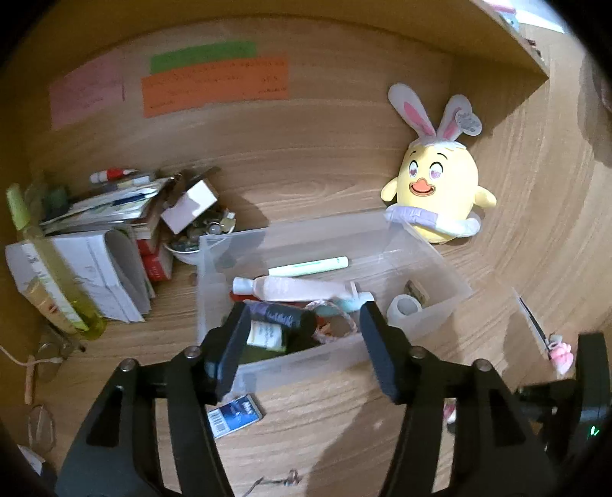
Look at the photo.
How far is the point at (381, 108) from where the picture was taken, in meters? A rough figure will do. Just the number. 0.33
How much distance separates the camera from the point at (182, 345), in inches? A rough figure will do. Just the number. 9
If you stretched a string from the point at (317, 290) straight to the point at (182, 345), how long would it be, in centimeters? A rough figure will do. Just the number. 17
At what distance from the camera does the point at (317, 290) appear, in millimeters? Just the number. 271
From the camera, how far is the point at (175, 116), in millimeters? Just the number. 250
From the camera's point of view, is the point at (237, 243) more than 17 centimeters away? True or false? True.
